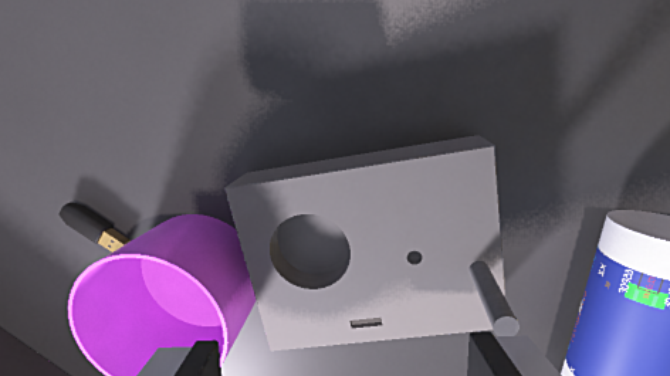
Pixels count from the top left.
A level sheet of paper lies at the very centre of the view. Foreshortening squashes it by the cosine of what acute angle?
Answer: 17°
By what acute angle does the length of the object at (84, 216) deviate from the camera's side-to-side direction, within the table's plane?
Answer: 35°
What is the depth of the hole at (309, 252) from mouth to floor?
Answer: 1.4 cm
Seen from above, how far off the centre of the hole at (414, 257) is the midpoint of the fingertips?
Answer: 2.3 cm
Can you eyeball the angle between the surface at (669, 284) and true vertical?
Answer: 72°
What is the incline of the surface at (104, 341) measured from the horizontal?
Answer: 89°
